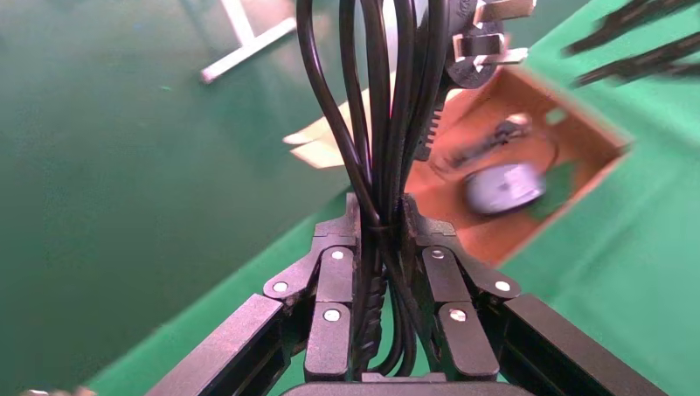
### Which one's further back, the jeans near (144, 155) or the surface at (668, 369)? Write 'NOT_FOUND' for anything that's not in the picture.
NOT_FOUND

